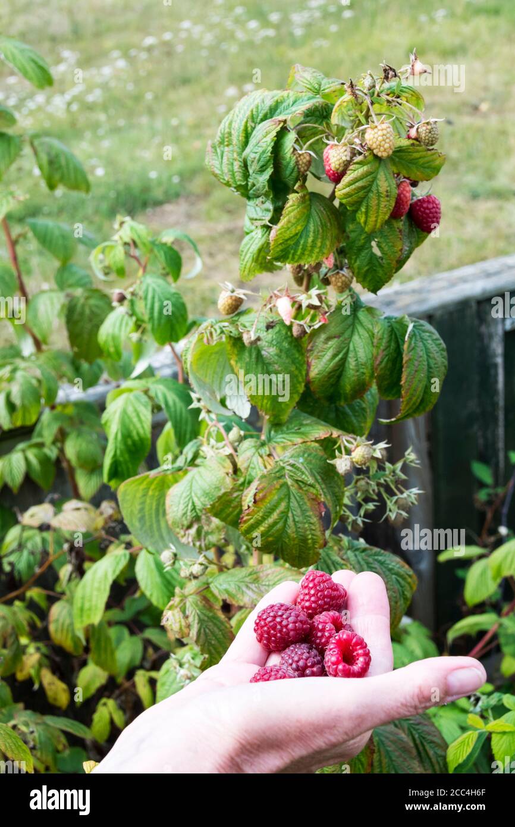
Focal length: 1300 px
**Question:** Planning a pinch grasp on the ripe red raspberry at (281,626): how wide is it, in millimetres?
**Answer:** Approx. 20 millimetres

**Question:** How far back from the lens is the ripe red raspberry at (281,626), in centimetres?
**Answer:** Approx. 55.9 centimetres

